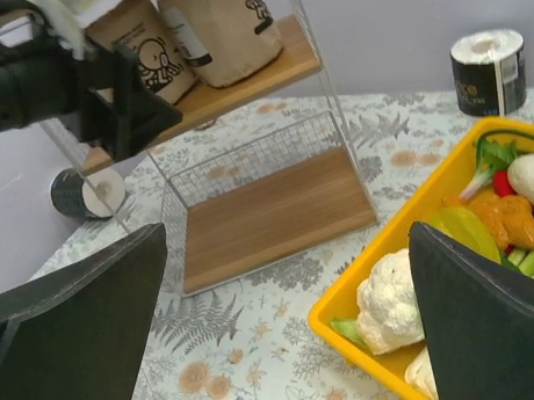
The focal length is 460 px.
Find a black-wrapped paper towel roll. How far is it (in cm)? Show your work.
Pixel: (488, 58)
Endpoints: (454, 74), (523, 71)
Apparent span = √((523 − 454)² + (74 − 71)²) = 69 px
Physical span ≈ 9.5 cm
Distance = focal length × physical span / apparent span = 460 × 9.5 / 69 = 63.3 cm
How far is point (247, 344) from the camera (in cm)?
55.4
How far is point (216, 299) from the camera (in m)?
0.629
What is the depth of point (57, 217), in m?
0.902
